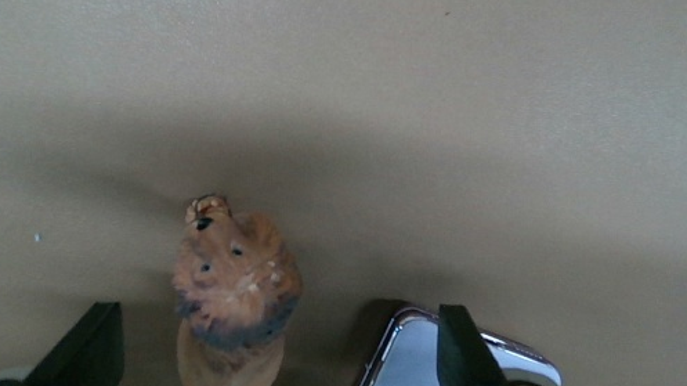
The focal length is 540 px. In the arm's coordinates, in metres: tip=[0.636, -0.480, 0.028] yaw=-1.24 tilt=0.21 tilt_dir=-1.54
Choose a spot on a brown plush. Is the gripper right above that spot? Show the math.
Brown plush: at (235, 280)
Spot straight below the gripper: (281, 316)
Offset right in the picture ≈ -0.014 m
Offset up in the picture ≈ 0.024 m
Picture right, in the arm's axes = (cos(yaw), sin(yaw)) = (cos(-1.24), sin(-1.24)) = (0.325, -0.946)
Picture up, in the arm's axes = (-sin(yaw), cos(yaw)) = (0.946, 0.325)
Move = offset right * picture right + offset up * picture up = -0.014 * (0.325, -0.946) + 0.024 * (0.946, 0.325) = (0.018, 0.021) m
Target = tip + move = (0.636, -0.480) + (0.018, 0.021) = (0.654, -0.459) m
Distance to move = sqrt(0.018^2 + 0.021^2) = 0.028 m
Lined up (within 0.02 m)? 0.028 >= 0.02, so no
